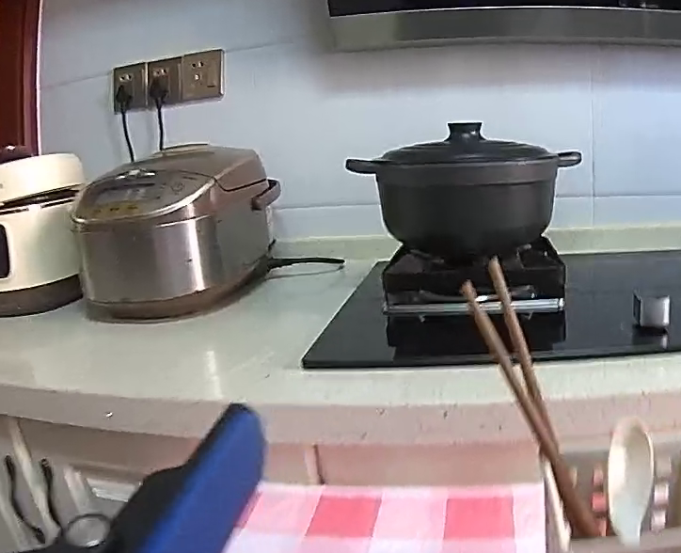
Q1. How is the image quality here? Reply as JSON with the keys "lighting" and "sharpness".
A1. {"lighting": "adequate indoor light", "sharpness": "somewhat soft"}

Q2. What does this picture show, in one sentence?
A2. It shows a kitchen counter with cooking appliances and a lidded pot on a stove, seen from a camera near a blue and black gripper.

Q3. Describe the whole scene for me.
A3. This is a kitchen with a pale counter running along a tiled wall. A dark lidded pot sits over a black cooktop on the right, and a metallic rice cooker and a cream appliance stand on the left below some wall sockets. In front are a pink and white checked cloth, a pair of wooden chopsticks, a pale spoon and part of a blue and black gripper.

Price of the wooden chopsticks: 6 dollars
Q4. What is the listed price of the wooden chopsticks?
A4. 6 dollars

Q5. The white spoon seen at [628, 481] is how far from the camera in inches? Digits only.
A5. 9.5

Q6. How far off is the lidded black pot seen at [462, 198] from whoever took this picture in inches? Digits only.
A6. 25.2

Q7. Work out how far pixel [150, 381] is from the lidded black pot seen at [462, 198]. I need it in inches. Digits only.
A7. 15.4

